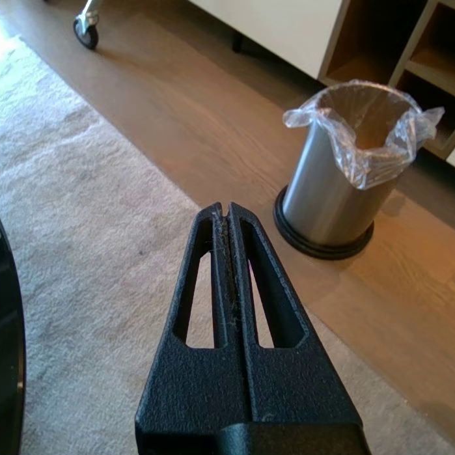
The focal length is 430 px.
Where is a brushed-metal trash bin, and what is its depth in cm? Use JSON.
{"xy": [366, 119], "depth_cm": 85.3}
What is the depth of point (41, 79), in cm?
131.5
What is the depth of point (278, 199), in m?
1.036
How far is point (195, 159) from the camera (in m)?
1.138
